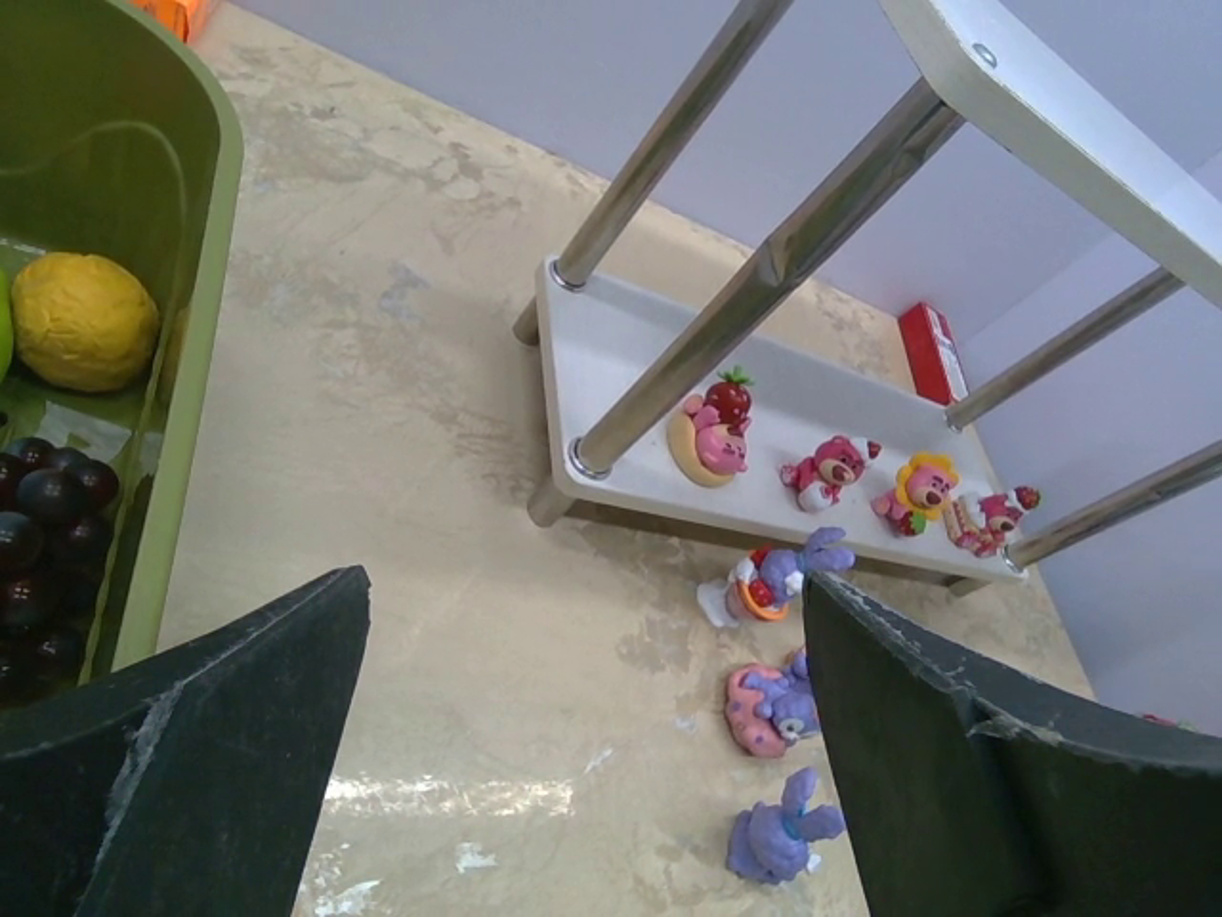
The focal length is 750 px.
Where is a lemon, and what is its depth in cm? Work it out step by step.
Pixel: (86, 319)
Edges: (77, 391), (91, 256)
Size in pixels = sqrt((91 - 77)**2 + (391 - 256)**2) = 136 px
True size ~ 6.2 cm
Depth = focal length * true size / size in pixels = 750 * 6.2 / 136 = 34.2 cm
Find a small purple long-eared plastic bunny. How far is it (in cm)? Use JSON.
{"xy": [774, 835], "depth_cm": 41.1}
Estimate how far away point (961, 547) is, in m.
0.649
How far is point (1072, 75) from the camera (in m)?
0.408
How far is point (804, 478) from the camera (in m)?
0.542
